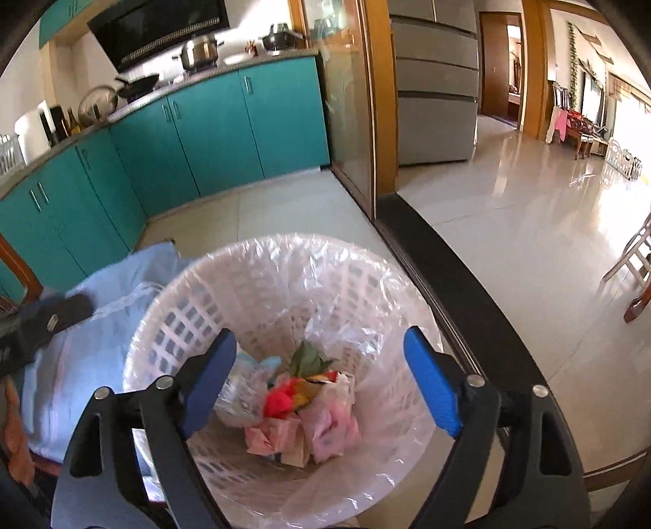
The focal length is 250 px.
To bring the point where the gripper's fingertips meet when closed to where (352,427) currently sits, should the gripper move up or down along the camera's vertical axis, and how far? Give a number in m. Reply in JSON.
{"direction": "down", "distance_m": 0.145}

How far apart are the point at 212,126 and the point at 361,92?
2.805 feet

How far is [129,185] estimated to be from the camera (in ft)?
3.833

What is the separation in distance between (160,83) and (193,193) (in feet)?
2.989

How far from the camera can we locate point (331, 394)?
25.3cm

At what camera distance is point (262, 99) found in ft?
3.733

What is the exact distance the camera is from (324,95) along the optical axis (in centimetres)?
121.9

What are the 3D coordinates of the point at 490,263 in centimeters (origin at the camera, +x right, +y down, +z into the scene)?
(68.0, -0.4, 85.0)

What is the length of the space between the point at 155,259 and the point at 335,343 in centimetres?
31.4

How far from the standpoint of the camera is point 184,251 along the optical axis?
112.2 cm

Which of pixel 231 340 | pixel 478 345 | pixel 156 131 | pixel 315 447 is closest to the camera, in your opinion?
pixel 231 340

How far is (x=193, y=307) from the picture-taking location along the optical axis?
0.256 m

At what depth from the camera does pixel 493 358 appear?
1.819 ft

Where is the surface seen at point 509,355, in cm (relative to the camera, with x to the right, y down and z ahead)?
(55.0, 26.5, 54.6)

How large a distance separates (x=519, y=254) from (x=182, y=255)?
1589 millimetres

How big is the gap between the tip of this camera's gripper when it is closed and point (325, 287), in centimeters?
16.2

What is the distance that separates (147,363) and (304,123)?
4.749 feet

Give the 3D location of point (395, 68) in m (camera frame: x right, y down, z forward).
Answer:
(0.324, -0.862, 0.819)

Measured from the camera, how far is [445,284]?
781mm

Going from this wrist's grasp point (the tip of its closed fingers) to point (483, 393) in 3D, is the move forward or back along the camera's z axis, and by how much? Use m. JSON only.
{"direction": "back", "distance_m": 0.069}

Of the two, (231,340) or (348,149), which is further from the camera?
(348,149)

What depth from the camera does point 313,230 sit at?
1.110m

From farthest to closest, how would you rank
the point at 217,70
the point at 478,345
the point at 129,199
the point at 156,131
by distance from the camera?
the point at 129,199, the point at 156,131, the point at 217,70, the point at 478,345

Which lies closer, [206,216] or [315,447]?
[315,447]

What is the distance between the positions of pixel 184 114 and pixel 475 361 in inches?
66.52

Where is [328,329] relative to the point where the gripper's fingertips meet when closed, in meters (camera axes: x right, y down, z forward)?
(0.008, 0.046, 0.184)
